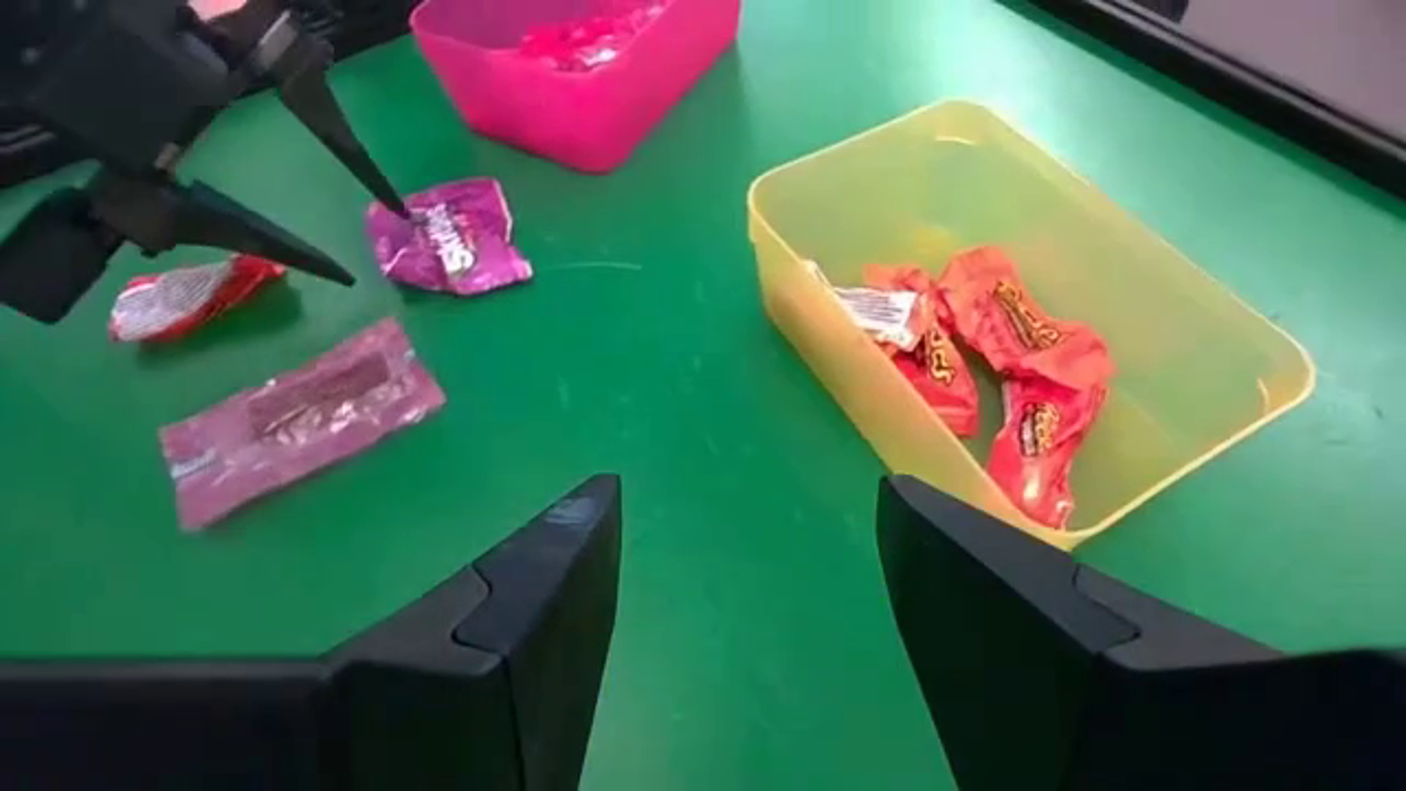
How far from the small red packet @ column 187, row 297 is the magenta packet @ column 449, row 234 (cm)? Best guess: 12.6 cm.
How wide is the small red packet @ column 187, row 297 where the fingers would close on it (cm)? 2.9 cm, roughly.
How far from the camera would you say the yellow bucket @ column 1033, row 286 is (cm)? It's 32.9 cm away.
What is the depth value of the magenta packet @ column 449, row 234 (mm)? 360 mm or so.
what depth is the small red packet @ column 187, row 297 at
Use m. Close to 0.340 m.
